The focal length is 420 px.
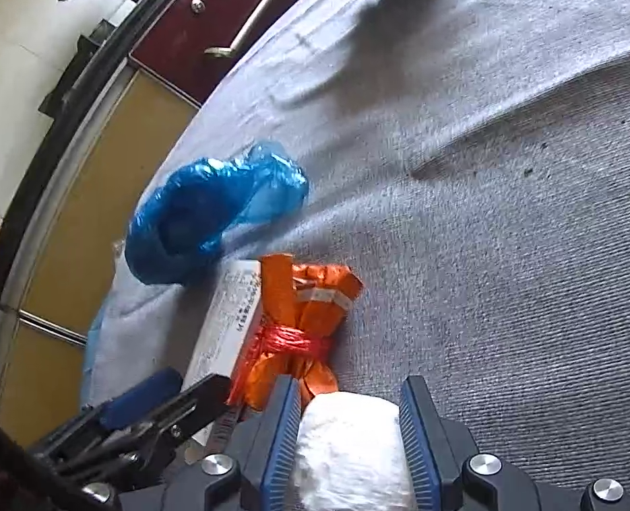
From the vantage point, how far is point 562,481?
0.301 feet

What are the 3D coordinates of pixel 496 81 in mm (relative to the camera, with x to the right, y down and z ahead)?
(87, -87, 177)

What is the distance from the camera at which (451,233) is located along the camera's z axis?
16.0 cm

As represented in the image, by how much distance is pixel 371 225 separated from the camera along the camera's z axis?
0.636ft

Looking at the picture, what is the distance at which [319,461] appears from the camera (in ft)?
0.338

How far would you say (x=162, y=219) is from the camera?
253 millimetres

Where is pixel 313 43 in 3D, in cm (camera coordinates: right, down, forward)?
(-0.4, -20.1, 35.7)

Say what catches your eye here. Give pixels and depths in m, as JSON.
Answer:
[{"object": "white paper wad", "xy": [355, 466], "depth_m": 0.099}, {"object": "orange wrapper", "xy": [301, 325], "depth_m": 0.174}]

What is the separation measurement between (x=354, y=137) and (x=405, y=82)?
0.151 ft

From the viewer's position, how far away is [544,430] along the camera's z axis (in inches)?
4.06

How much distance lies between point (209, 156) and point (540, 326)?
14.23 inches

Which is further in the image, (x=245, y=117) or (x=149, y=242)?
(x=245, y=117)

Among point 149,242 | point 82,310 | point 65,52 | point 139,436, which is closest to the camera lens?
point 139,436

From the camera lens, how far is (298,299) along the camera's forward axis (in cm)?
17.7

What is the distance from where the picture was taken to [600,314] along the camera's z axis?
0.105 meters

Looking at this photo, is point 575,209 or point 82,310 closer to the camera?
point 575,209

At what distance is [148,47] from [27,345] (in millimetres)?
501

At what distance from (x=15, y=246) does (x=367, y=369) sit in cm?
53.5
